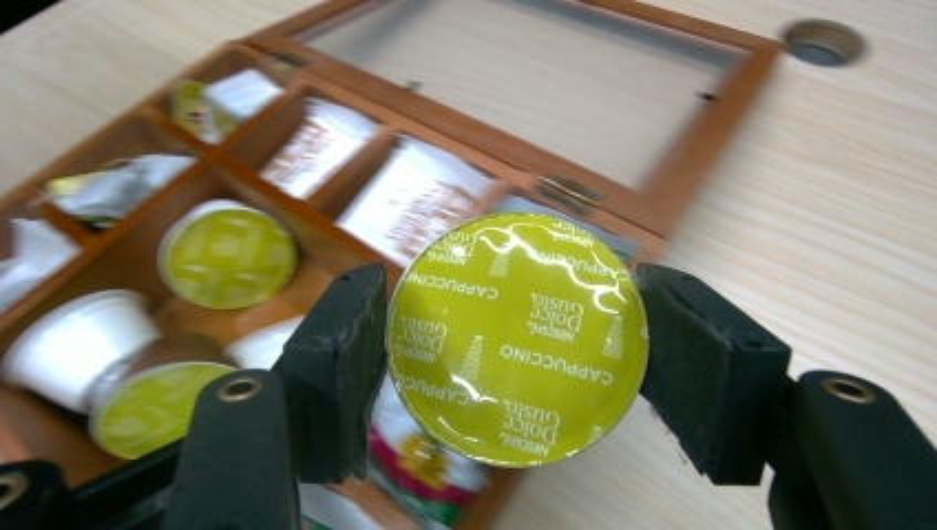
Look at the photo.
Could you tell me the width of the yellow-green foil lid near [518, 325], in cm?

4

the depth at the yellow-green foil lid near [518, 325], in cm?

8

